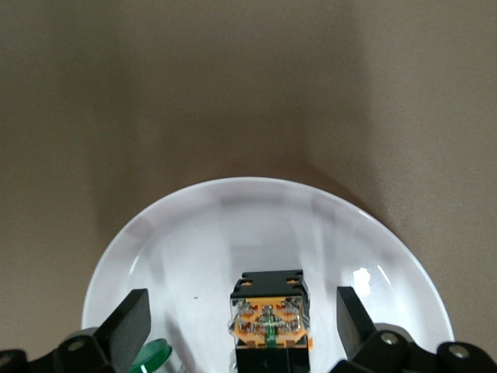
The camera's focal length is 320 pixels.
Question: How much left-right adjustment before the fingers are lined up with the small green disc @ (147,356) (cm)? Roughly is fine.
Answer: That's 5 cm to the left.

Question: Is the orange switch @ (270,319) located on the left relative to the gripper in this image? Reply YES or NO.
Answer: NO

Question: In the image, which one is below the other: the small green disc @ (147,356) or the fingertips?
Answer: In the image, the small green disc @ (147,356) is below the fingertips.

